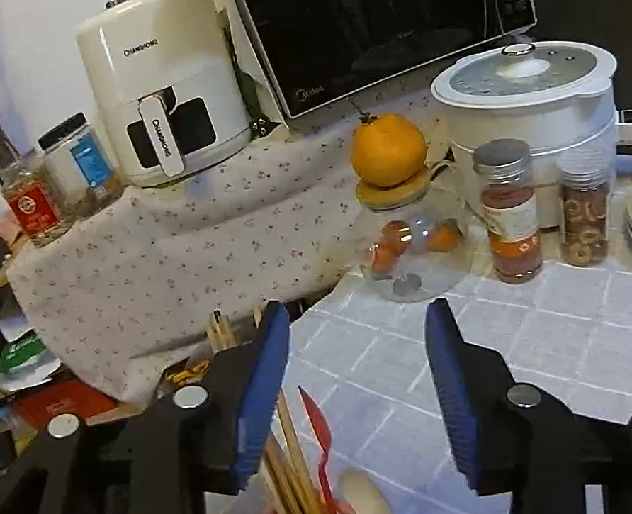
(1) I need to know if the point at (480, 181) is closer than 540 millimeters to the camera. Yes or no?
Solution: Yes
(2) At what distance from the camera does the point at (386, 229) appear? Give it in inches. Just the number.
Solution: 18
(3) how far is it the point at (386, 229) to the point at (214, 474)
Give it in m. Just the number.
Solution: 0.41
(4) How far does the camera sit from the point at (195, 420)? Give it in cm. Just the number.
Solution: 8
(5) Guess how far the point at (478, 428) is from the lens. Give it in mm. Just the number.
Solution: 73
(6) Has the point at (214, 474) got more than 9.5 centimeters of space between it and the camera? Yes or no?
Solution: No
